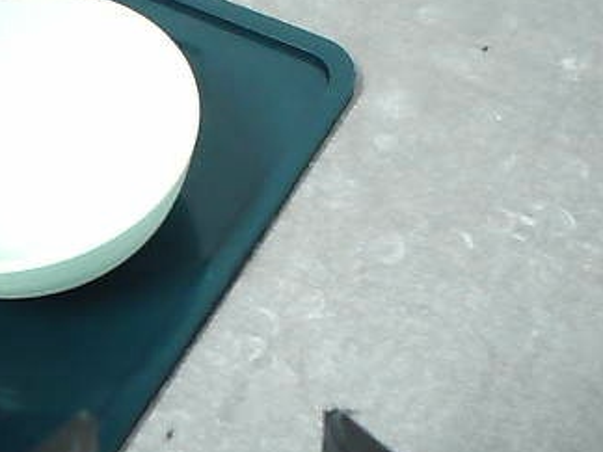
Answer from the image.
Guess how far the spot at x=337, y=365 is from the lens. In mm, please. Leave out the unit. 317
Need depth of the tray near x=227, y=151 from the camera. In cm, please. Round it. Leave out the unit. 37
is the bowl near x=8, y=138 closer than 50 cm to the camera yes
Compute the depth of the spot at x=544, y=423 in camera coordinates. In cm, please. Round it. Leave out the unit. 31
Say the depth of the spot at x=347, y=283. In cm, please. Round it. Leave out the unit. 34
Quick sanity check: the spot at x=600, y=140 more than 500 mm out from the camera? no
